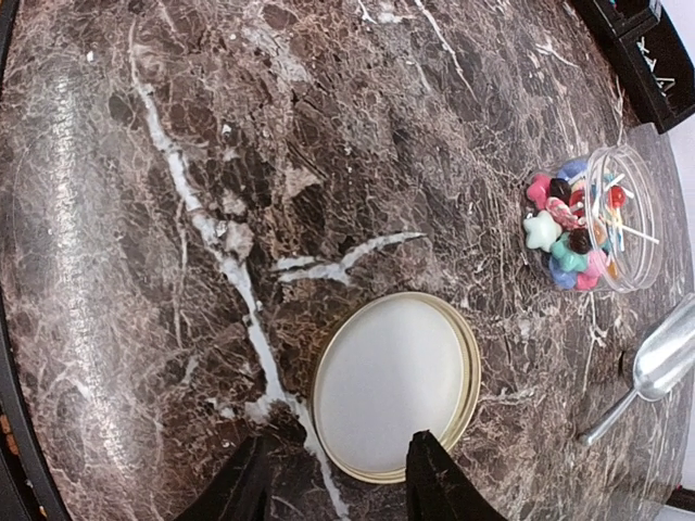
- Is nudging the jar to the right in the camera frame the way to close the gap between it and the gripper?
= no
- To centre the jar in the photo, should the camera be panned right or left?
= right
